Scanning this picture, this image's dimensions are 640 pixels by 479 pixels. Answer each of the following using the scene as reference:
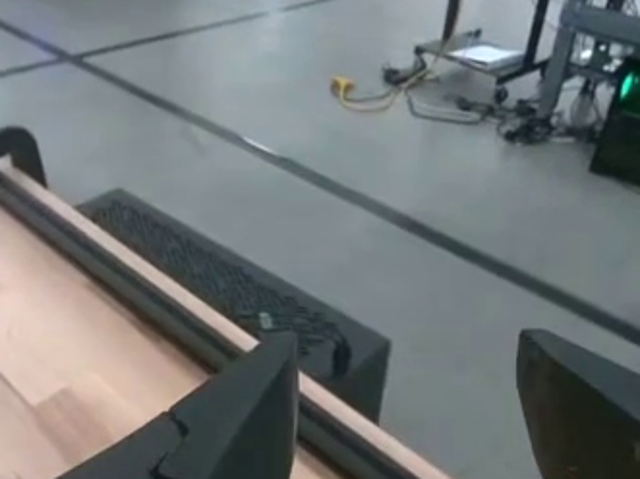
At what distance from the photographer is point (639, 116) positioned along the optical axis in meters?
2.431

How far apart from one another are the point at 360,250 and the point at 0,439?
1.696 meters

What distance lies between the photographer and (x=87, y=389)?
1.380 ft

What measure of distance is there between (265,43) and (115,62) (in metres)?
0.849

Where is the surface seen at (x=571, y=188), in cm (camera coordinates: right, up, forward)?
(101.2, 20.6, 247.7)

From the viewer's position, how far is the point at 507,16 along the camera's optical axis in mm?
3928

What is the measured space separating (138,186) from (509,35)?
2428 mm

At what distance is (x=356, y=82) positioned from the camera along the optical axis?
324.7 cm

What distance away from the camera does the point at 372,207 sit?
2263mm

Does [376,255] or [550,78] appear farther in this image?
[550,78]

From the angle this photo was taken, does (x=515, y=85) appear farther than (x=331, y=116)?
Yes

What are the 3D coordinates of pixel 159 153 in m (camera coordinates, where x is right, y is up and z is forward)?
(-0.628, 0.338, 2.501)

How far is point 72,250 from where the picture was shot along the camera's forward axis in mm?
526

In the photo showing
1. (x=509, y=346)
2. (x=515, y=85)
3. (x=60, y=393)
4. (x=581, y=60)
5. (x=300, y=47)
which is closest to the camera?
(x=60, y=393)

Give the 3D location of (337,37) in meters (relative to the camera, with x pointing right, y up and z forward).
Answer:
(0.109, 1.215, 3.781)

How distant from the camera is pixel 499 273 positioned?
1987mm

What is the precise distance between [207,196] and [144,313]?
5.960ft

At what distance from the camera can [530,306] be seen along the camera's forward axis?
1858 mm

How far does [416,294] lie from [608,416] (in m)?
1.826

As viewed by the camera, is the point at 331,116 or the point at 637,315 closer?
the point at 637,315

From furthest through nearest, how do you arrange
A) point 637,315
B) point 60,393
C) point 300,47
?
point 300,47, point 637,315, point 60,393

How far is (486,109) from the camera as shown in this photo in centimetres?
304.3

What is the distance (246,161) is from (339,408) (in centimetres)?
215.0
